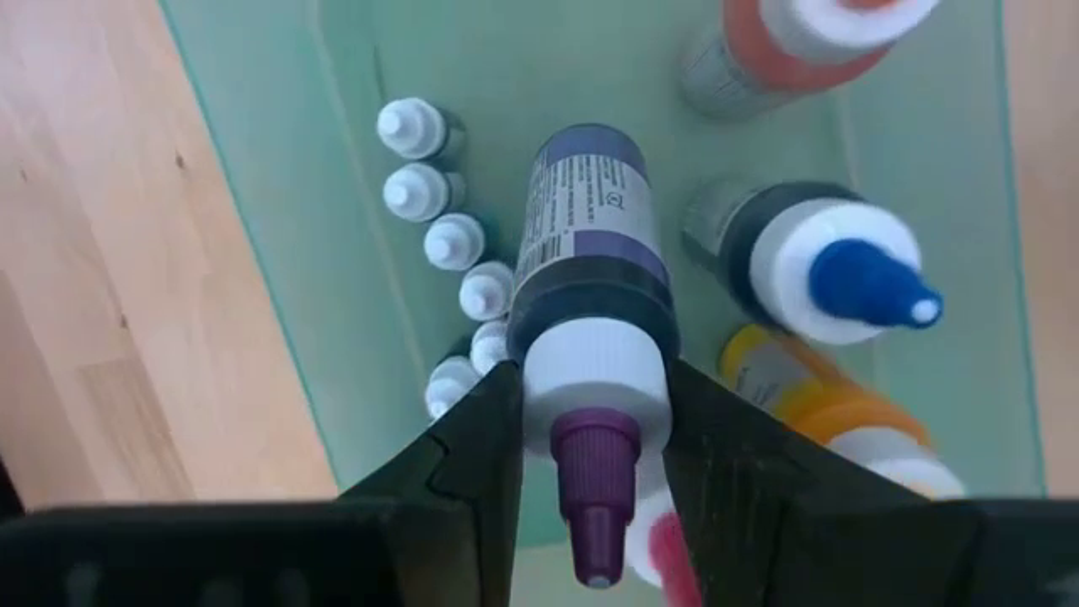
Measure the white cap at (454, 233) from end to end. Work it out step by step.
Real span ≈ 1.7 cm
Opposite edges: (454, 213), (454, 270)
Apparent span = 270 - 213 = 57 px
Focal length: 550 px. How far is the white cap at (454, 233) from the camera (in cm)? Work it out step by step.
Distance = focal length * real span / apparent span = 550 * 1.7 / 57 = 16.4 cm
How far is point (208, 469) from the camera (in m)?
0.242
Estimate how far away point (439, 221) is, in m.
0.164
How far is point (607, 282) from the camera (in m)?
0.101
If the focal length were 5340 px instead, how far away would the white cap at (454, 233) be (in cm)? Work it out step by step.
Distance = focal length * real span / apparent span = 5340 * 1.7 / 57 = 159.3 cm
